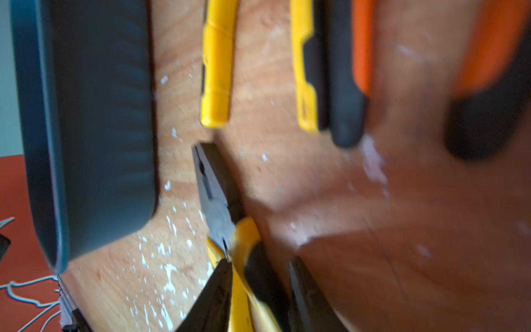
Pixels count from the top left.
Sideways distance, fingertips to the pliers at (x=244, y=282)? [m] Left: 0.009 metres
What distance separates the pliers at (x=244, y=282) from the camera? [m] 0.096 metres
